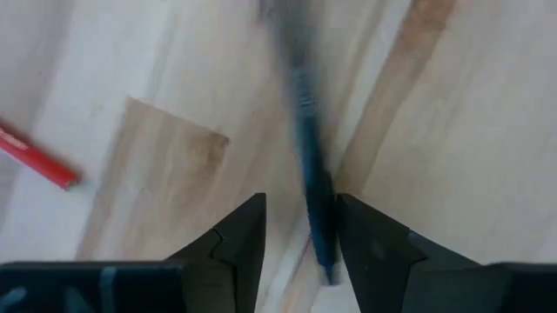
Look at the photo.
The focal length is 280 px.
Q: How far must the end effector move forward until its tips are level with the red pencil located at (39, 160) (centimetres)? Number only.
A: 0.6
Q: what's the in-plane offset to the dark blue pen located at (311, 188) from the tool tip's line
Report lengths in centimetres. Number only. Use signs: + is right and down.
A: 0.1, -1.0
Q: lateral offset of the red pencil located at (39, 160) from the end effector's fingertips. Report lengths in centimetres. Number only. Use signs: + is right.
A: -10.5
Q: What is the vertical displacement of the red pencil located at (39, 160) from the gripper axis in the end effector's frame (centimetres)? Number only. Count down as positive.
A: -1.7
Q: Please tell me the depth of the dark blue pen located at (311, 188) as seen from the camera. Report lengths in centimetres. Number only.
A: 10.3
